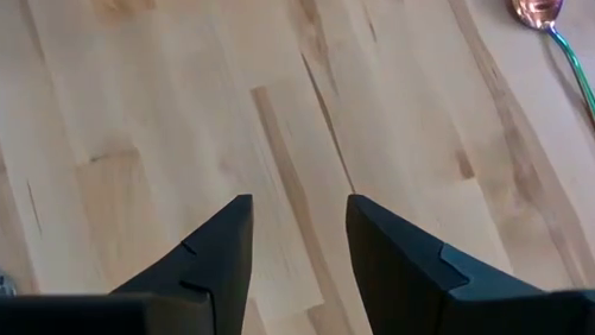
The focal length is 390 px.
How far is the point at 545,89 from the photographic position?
0.955 ft

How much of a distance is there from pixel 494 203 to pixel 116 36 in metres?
0.294

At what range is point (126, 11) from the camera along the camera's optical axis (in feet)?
0.882

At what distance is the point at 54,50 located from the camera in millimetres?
262

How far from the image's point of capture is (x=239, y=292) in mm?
81

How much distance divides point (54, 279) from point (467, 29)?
34.1cm

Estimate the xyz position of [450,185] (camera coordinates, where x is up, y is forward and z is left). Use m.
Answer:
(-0.013, 0.279, -0.107)

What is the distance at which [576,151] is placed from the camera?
289 mm

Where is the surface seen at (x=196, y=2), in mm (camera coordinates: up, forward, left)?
(120, 274, 74)

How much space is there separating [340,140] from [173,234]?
131 millimetres

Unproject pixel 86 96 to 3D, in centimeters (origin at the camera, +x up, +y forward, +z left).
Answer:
(5.0, 26.1, 14.9)

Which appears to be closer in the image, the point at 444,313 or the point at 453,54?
the point at 444,313

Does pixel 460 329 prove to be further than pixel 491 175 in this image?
No

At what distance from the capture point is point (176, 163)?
263 millimetres

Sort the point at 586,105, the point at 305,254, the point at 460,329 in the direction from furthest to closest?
the point at 586,105, the point at 305,254, the point at 460,329

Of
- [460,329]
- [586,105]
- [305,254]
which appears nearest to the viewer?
[460,329]

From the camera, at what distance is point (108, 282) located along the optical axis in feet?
0.829

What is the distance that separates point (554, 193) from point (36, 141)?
1.199 ft

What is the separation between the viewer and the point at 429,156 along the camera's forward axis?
279 millimetres

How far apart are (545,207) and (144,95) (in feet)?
0.965

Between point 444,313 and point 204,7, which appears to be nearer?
point 444,313

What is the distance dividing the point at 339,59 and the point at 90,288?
0.232m

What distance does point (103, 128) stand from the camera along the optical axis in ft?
0.855
